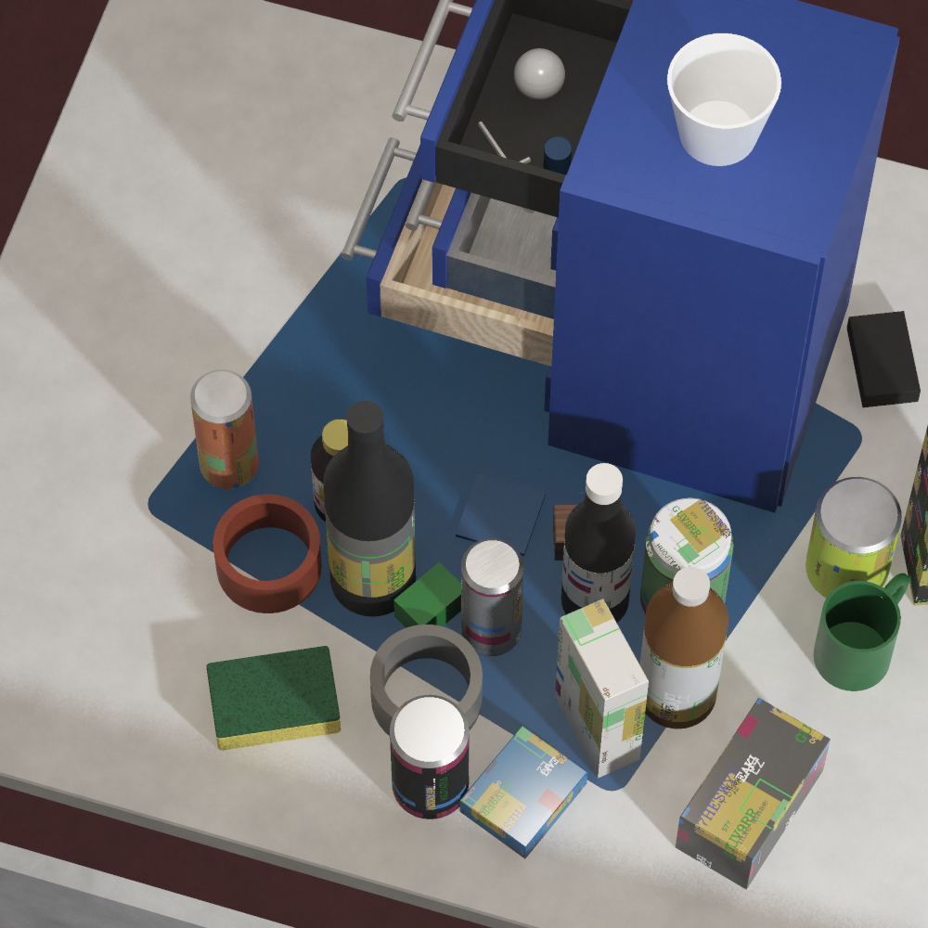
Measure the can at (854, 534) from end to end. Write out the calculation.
Actual span ≈ 9.3 cm
Opposite edges: (845, 582), (865, 478)
Span in pixels = √((865 - 845)² + (582 - 478)²) = 106 px
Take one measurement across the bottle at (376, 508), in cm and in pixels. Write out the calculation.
Actual span ≈ 7.5 cm
Opposite edges: (325, 510), (414, 507)
Span in pixels = √((414 - 325)² + (510 - 507)²) = 89 px
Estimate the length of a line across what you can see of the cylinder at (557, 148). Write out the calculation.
Actual span ≈ 2.9 cm
Opposite edges: (557, 136), (557, 172)
Span in pixels = 172 - 136 = 36 px
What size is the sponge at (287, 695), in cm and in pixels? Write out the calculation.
Actual span ≈ 10.7 cm
Opposite edges: (212, 707), (335, 688)
Span in pixels = √((335 - 212)² + (707 - 688)²) = 124 px
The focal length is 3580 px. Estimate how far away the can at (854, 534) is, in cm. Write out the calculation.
Depth = focal length × actual span / span in pixels = 3580 × 9.3 / 106 = 314.1 cm
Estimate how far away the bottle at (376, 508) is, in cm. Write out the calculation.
Depth = focal length × actual span / span in pixels = 3580 × 7.5 / 89 = 301.7 cm
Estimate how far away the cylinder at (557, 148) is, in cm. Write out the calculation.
Depth = focal length × actual span / span in pixels = 3580 × 2.9 / 36 = 288.4 cm
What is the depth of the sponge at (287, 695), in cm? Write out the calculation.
Depth = focal length × actual span / span in pixels = 3580 × 10.7 / 124 = 308.9 cm
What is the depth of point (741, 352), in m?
2.968
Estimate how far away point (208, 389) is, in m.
3.101
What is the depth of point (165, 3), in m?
3.450
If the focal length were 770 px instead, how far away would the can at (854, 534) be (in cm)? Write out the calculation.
Depth = focal length × actual span / span in pixels = 770 × 9.3 / 106 = 67.6 cm
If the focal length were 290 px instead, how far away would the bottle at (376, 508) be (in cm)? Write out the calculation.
Depth = focal length × actual span / span in pixels = 290 × 7.5 / 89 = 24.4 cm
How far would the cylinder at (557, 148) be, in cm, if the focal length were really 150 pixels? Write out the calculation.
Depth = focal length × actual span / span in pixels = 150 × 2.9 / 36 = 12.1 cm
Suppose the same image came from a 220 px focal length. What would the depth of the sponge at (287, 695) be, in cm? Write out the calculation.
Depth = focal length × actual span / span in pixels = 220 × 10.7 / 124 = 19.0 cm
